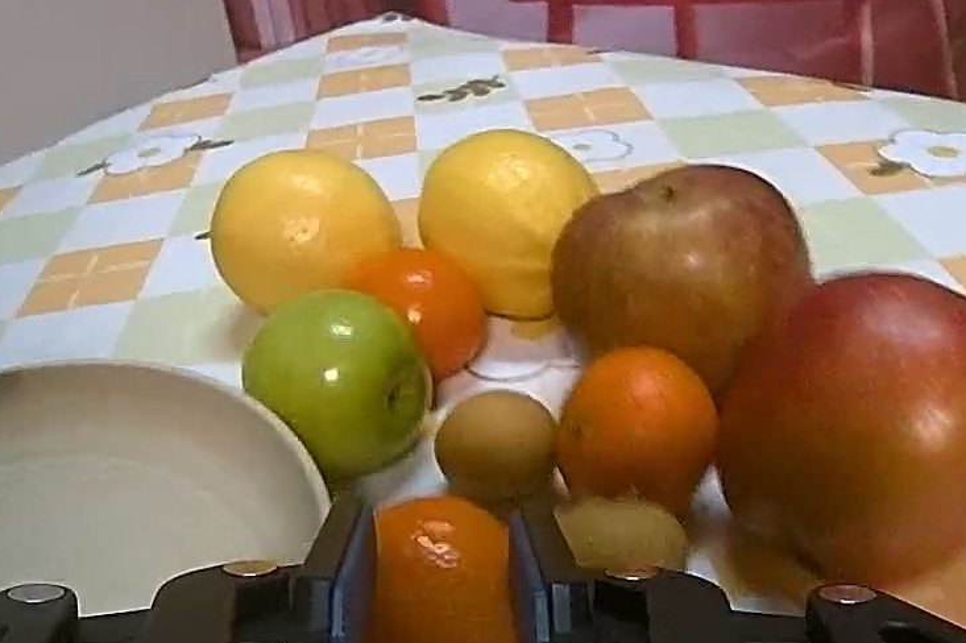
Q1. If the camera may only move in a straight line, which of the small orange at (439,600) or the green apple is the shorter trip to bump?
A1. the small orange

Q2. Stretching a string straight from the camera to each, which of the green apple or the small orange at (439,600) needs more string?
A2. the green apple

Q3. Relative to the green apple, is steering to the left a move toward or away from it?
A3. toward

Q4. If the green apple swapped spots with whatever lies at the centre of the frame, would the green apple head right or left?
A4. right

